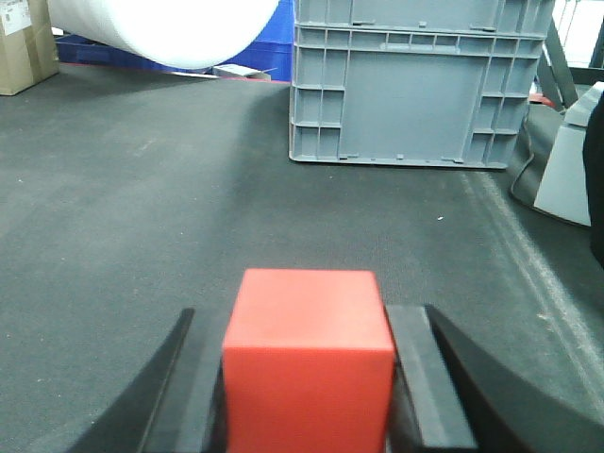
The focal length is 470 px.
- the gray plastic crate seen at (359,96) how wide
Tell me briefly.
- Around 21.6 cm across.
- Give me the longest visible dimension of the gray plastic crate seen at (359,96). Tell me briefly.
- 38.4 cm end to end.
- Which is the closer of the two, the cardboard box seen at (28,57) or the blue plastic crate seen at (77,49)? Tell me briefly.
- Looks like the cardboard box.
